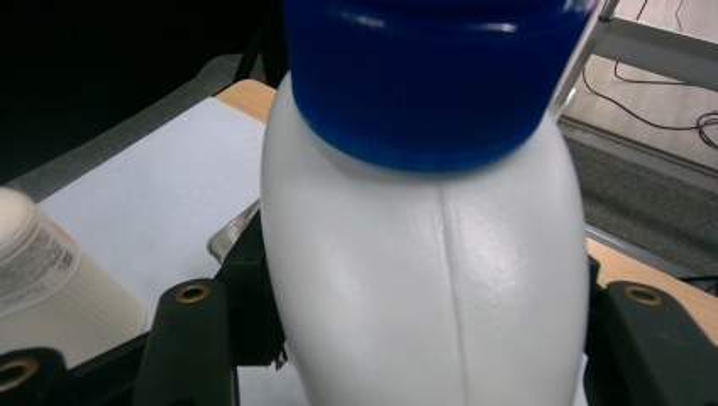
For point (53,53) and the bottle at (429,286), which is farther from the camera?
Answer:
Point (53,53) is the more distant one.
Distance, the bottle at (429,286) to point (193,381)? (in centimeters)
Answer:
approx 3.9 centimeters
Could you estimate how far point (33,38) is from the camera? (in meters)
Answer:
1.026 meters.
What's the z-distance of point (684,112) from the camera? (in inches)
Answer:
Roughly 62.3 inches from the viewpoint.
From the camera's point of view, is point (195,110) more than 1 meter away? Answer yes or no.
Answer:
No
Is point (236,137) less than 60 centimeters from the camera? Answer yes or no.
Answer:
Yes
